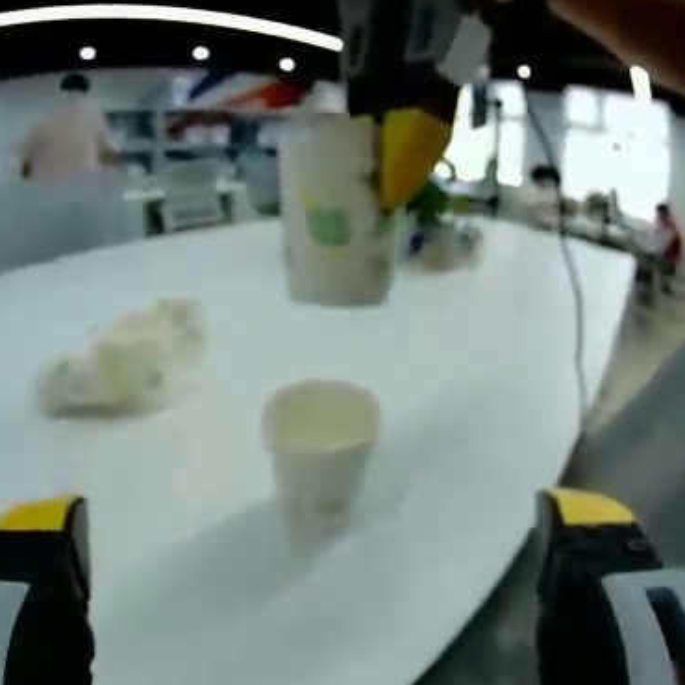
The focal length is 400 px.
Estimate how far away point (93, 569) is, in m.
0.202
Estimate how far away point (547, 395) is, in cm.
39.9
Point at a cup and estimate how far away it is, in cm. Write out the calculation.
Pixel: (321, 423)
Edge pixels: (271, 459), (369, 459)
Size in the image = 369 - 271 = 98 px
True size ≈ 5.7 cm
Depth = focal length * true size / size in the image = 400 * 5.7 / 98 = 23.3 cm
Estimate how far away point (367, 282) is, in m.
0.183
